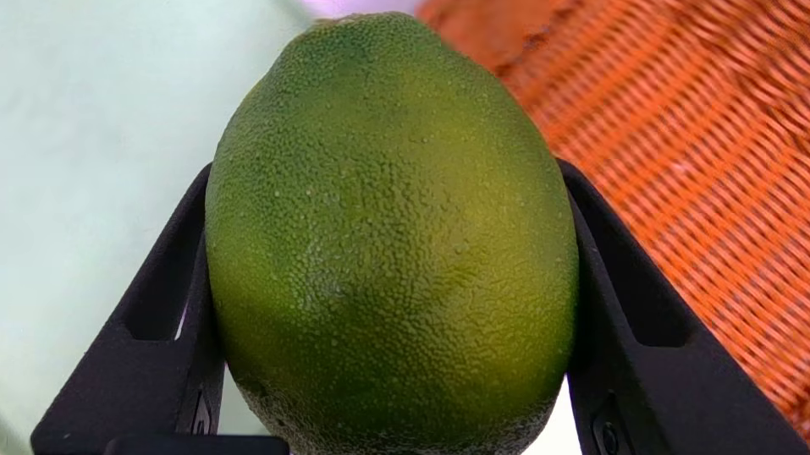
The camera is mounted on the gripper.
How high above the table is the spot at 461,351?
21.4 cm.
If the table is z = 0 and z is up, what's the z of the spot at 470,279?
21.4 cm.
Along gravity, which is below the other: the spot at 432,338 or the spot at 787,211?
The spot at 787,211.
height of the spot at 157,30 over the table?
0.0 cm.
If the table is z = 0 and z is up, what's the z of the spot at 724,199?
1.7 cm.
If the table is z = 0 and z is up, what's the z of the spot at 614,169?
1.6 cm.
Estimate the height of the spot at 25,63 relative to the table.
0.0 cm.
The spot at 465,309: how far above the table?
21.4 cm.
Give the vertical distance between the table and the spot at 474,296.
21.3 cm.
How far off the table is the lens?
29.0 cm.
